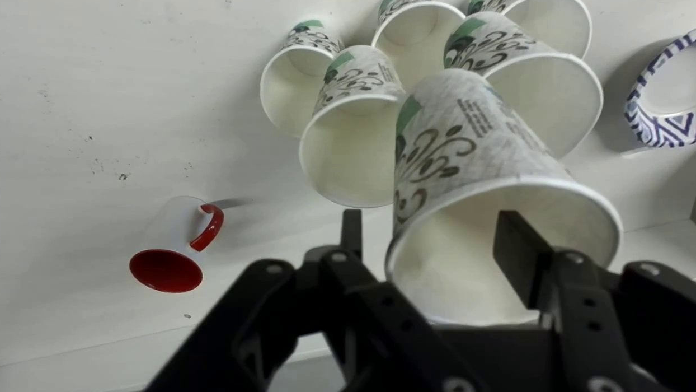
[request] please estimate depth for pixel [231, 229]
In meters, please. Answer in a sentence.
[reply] Pixel [231, 229] is at a depth of 0.625 meters.
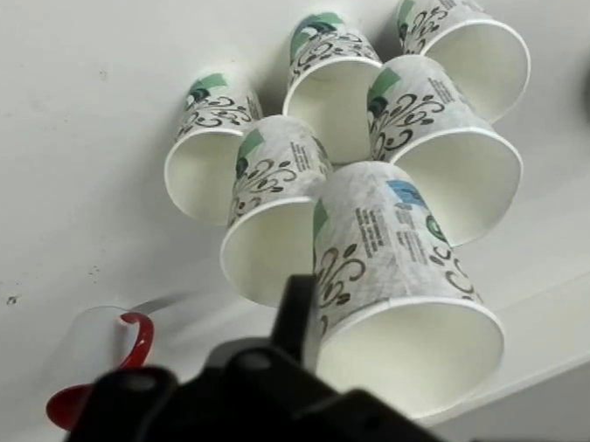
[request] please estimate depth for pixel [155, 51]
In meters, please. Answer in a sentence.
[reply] Pixel [155, 51] is at a depth of 0.529 meters.
